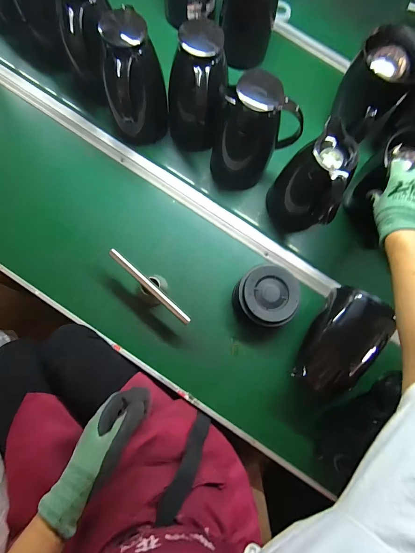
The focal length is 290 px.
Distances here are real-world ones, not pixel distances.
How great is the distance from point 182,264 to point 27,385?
359 millimetres

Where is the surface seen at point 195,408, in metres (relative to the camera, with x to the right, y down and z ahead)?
(-0.023, 0.260, 0.571)

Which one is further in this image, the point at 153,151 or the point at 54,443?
the point at 153,151

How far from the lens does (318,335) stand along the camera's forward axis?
0.547 m

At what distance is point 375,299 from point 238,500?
15.88 inches

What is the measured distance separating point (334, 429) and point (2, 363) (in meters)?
0.637

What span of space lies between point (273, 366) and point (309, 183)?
1.208 feet

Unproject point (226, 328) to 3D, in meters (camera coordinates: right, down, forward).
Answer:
(0.040, 0.109, 0.605)

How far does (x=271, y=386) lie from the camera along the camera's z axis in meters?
0.589

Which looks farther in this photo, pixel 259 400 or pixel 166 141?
pixel 166 141

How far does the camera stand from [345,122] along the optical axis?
0.656 m

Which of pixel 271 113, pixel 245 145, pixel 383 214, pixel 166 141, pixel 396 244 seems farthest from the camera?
pixel 166 141

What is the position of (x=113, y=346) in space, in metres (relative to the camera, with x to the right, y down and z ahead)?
(-0.186, 0.138, 0.571)

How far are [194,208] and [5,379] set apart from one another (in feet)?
1.622

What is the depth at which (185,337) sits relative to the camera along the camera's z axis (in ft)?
1.932

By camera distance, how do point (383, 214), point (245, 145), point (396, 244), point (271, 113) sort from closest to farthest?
point (396, 244)
point (383, 214)
point (271, 113)
point (245, 145)

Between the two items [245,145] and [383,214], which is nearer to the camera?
[383,214]

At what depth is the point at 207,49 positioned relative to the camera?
1.644 feet

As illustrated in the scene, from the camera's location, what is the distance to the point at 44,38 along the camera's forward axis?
0.632 meters

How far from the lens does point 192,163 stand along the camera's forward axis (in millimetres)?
700

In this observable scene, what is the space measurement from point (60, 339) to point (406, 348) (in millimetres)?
549

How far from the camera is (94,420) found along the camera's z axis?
15.56 inches

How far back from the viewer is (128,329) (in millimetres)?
591
